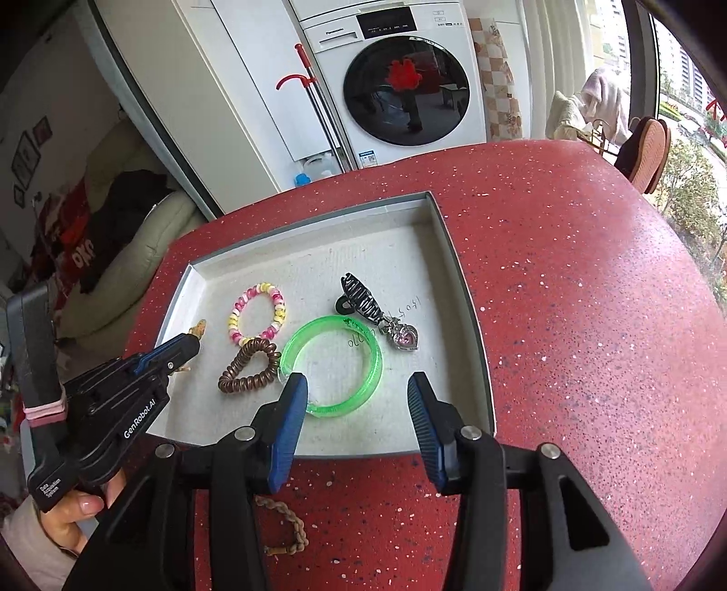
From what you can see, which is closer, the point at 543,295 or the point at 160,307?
the point at 543,295

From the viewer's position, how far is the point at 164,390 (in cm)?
13.8

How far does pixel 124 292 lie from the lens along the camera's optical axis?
757mm

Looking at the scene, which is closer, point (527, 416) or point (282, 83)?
point (527, 416)

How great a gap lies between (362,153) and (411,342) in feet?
3.650

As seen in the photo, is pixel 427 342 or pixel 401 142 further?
pixel 401 142

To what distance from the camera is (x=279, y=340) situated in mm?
230

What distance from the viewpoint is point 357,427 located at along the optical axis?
0.171m

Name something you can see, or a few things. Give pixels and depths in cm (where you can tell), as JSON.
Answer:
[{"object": "brown braided band", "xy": [285, 528]}, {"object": "shallow grey tray", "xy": [468, 318], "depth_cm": 16.7}, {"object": "green bangle", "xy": [331, 366]}, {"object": "tabletop", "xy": [568, 318], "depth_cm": 16.4}]

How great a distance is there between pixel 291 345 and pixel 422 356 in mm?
97

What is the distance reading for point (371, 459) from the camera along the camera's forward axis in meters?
0.159

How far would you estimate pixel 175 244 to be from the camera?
44.3cm

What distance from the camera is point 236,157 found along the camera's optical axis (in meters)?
0.779

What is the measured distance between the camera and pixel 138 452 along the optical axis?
0.698 feet

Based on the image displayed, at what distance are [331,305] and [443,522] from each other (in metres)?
0.184

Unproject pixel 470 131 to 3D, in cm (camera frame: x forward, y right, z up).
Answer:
(93.7, 48.5, 76.0)

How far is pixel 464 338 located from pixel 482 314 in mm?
29

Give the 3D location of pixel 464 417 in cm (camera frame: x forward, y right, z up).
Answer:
(15.2, 6.6, -6.5)
